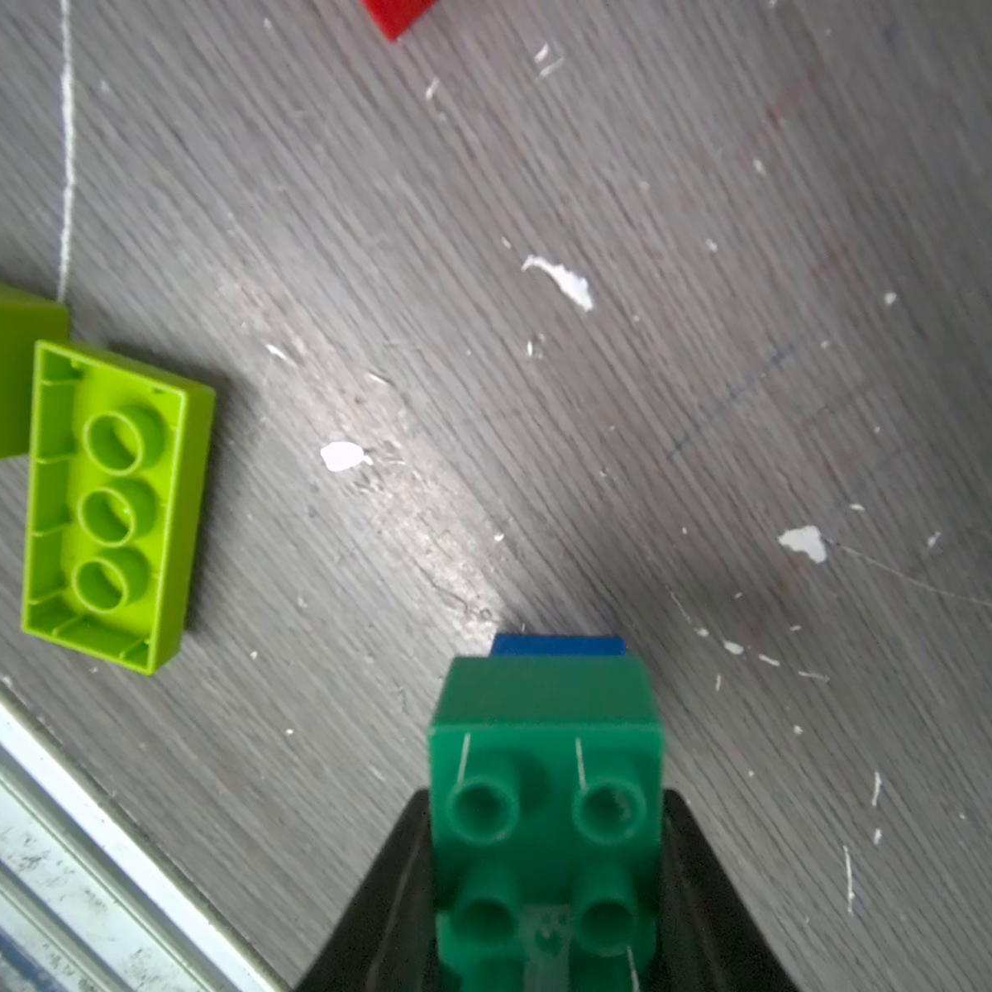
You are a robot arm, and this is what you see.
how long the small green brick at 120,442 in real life About 65 mm.
